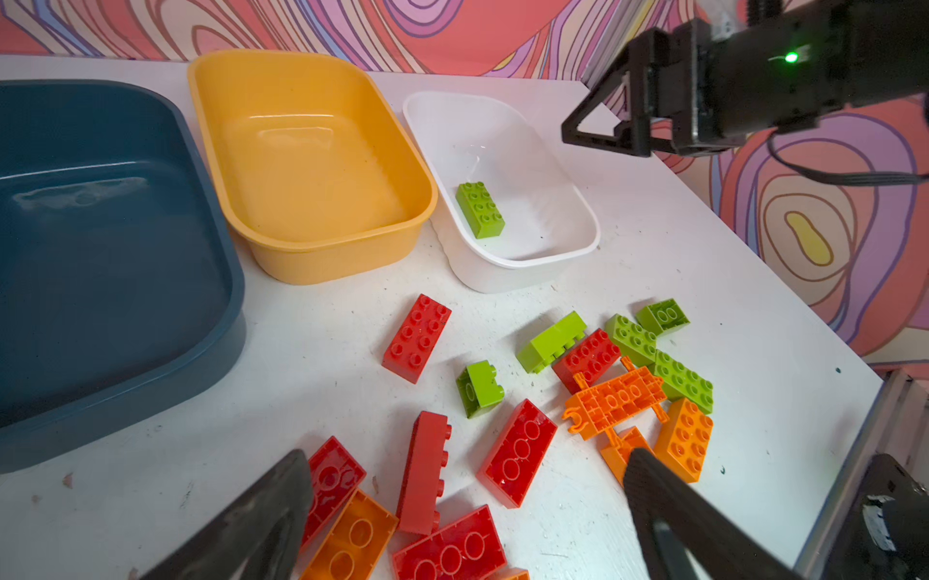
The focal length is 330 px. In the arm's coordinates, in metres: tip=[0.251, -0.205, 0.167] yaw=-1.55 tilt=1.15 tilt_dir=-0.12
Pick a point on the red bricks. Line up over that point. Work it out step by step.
Red bricks: pixel (427, 471)
Spot straight below the gripper: (399, 514)
Offset right in the picture ~ 0.014 m
Offset up in the picture ~ 0.022 m
Picture right, in the arm's axes = (cos(yaw), sin(yaw)) = (cos(-1.55), sin(-1.55)) = (0.021, -1.000)
Picture up, in the arm's axes = (-sin(yaw), cos(yaw)) = (1.000, 0.021)
Move = offset right * picture right + offset up * picture up = 0.014 * (0.021, -1.000) + 0.022 * (1.000, 0.021) = (0.022, -0.014) m
New position = tip + move = (0.251, -0.205) + (0.022, -0.014) = (0.273, -0.219) m
Distance to move = sqrt(0.022**2 + (-0.014)**2) = 0.026 m
Lined up before the move (within 0.02 m)? 0.026 >= 0.02, so no
